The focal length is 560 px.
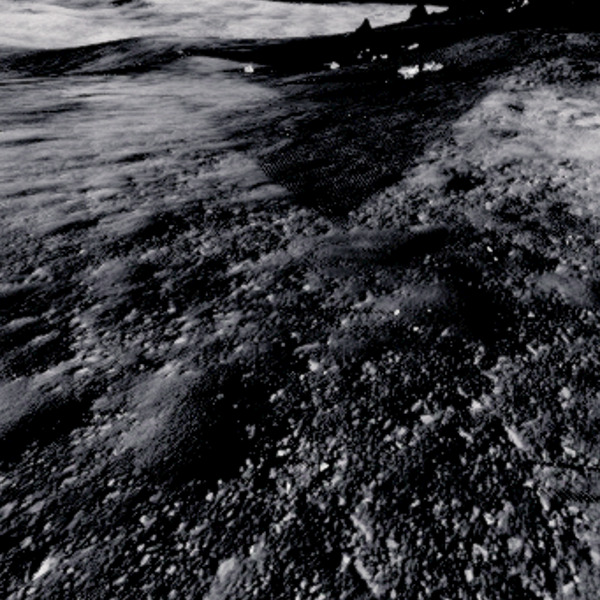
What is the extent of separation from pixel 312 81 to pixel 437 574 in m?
22.5

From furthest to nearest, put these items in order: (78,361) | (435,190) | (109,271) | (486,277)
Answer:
1. (435,190)
2. (109,271)
3. (486,277)
4. (78,361)

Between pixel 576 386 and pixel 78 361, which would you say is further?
pixel 78 361

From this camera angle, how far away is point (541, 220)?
6242 millimetres

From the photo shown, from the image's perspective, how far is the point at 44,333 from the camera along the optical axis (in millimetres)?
4375

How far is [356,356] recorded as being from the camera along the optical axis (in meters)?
3.75

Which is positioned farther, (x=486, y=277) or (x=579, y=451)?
(x=486, y=277)

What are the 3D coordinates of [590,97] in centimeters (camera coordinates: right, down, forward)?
(792, -554, 1430)

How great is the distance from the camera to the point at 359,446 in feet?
9.60

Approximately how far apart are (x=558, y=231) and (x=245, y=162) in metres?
5.94

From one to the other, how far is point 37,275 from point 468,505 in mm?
4503

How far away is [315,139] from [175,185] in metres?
3.80

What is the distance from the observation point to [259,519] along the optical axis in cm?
255

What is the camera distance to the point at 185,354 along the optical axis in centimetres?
396

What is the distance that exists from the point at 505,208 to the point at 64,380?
535 cm

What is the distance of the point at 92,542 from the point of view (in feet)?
8.32

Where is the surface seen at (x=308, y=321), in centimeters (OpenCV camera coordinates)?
(8, 14, 428)

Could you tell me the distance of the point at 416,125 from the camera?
438 inches

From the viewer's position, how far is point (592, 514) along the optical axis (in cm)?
238

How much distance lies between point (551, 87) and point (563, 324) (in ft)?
45.7

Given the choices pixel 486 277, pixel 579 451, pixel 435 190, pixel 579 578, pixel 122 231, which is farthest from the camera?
pixel 435 190

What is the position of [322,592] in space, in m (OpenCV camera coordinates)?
(0.09, 1.07, 2.20)
